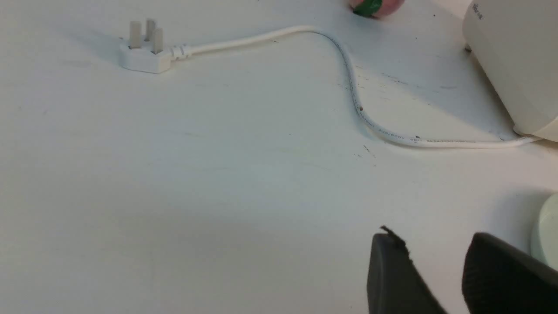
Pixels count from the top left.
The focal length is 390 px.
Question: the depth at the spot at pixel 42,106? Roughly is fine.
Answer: approx. 24 cm

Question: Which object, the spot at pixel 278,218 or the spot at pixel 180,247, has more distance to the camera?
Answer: the spot at pixel 278,218

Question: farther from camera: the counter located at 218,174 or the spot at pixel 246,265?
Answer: the counter located at 218,174

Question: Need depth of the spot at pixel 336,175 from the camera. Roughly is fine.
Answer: approx. 29 cm

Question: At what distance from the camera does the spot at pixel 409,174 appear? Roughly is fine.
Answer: approx. 32 cm

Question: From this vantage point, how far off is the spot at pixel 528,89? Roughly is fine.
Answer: approx. 38 cm

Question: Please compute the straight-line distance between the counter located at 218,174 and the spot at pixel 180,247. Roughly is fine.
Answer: approx. 6 cm

